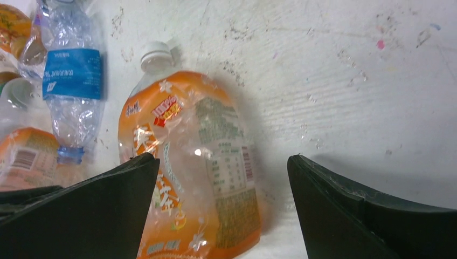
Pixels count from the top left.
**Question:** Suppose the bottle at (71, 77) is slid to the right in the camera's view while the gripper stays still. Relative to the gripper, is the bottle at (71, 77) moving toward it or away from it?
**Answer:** toward it

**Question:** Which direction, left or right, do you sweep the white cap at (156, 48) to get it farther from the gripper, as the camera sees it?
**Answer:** left

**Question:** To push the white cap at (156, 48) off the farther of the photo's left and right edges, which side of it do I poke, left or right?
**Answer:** left

